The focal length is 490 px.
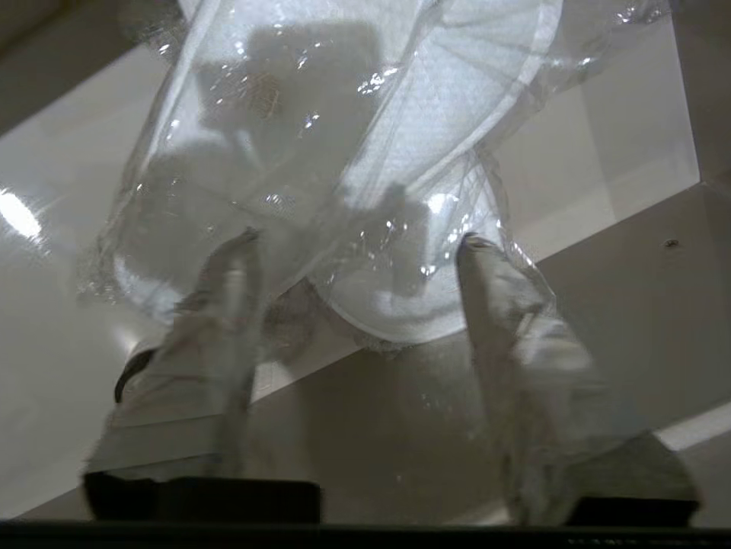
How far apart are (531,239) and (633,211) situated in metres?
0.07

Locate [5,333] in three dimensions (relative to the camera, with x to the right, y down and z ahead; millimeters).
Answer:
(-218, 36, 275)

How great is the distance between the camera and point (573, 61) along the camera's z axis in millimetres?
261

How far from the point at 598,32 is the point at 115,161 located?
0.26m

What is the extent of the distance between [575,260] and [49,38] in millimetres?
307

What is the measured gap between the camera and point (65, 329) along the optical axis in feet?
0.92

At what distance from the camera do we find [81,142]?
0.24 metres

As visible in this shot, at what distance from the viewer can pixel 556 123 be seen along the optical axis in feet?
0.91

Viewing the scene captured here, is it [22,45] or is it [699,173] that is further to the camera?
[699,173]

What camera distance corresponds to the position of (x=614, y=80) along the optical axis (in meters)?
0.27

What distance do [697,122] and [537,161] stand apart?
86mm

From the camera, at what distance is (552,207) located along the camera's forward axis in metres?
0.30

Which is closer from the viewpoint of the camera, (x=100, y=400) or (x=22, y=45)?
(x=22, y=45)

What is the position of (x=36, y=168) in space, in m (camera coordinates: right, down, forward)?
(-0.170, -0.055, 0.237)

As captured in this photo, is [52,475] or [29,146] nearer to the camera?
[29,146]

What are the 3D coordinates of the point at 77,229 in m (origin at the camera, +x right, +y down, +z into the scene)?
(-0.159, -0.025, 0.255)

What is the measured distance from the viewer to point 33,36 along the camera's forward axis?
0.21 metres

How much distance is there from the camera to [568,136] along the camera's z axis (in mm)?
282

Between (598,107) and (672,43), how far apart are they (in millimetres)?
44

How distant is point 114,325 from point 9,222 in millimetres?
82

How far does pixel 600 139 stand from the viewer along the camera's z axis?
0.28 metres
